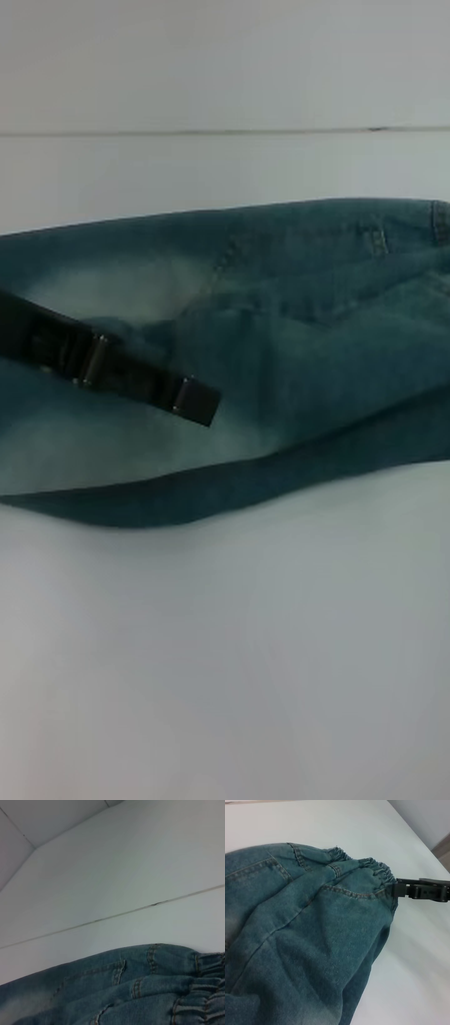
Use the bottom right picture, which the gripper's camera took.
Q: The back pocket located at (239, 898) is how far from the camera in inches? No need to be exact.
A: 12
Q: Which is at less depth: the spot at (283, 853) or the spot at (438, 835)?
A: spot at (283, 853)
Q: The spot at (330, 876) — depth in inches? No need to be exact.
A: 15
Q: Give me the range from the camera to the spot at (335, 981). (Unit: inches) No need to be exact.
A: 11
